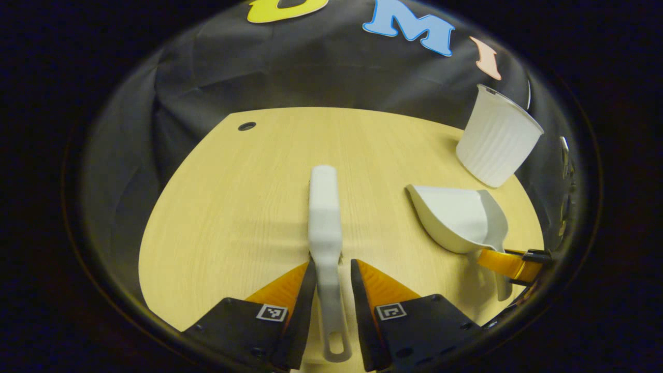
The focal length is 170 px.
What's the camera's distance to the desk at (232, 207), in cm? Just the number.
23.8
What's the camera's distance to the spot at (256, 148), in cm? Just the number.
34.5
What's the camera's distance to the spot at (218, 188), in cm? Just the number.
26.3
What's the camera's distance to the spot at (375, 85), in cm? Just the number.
43.9
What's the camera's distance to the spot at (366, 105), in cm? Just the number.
50.4
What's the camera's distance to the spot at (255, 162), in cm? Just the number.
31.2
